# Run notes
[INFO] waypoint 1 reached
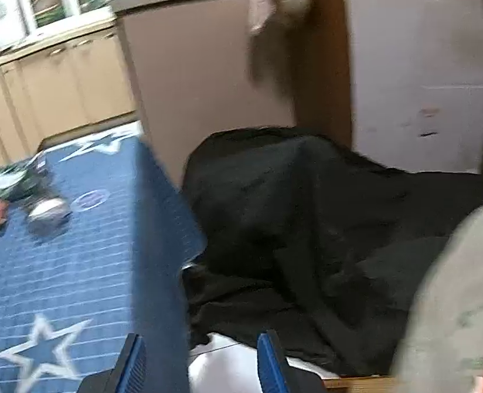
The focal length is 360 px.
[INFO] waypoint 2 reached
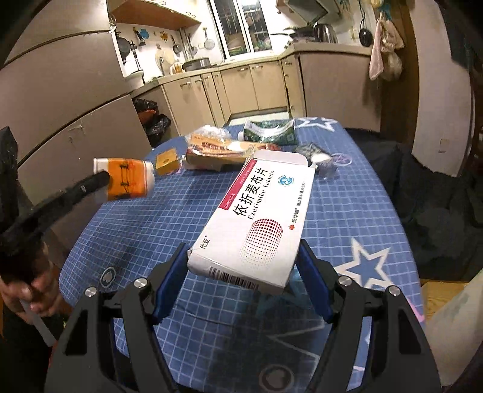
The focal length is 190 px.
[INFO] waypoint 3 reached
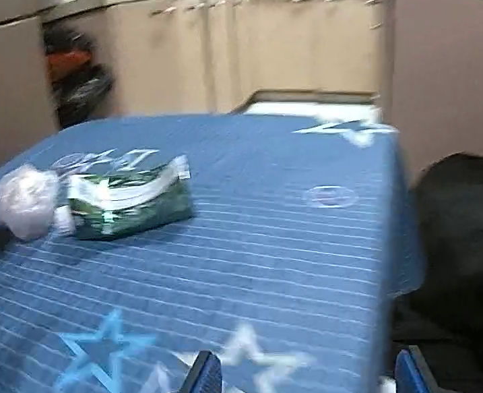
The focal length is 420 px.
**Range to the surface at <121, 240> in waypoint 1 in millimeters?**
About 297 mm

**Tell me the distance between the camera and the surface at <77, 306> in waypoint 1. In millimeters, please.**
About 231 mm

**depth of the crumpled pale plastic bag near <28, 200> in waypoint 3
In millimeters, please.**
About 357 mm

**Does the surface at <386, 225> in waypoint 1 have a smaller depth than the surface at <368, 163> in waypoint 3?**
No

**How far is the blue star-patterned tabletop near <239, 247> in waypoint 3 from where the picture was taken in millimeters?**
About 314 mm

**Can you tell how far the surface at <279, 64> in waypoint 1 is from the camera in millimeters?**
About 1149 mm

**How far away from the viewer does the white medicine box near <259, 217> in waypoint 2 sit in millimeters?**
About 121 mm

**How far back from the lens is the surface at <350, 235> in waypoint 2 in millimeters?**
About 180 mm

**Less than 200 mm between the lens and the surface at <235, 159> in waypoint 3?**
No

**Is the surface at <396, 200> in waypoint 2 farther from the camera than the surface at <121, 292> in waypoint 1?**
Yes

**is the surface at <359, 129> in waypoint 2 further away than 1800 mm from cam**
No

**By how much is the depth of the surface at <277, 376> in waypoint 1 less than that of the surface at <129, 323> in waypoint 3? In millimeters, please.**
162 mm

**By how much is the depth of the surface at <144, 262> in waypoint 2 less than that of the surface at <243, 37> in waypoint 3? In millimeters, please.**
2193 mm

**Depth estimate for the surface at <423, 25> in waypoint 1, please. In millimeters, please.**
About 905 mm

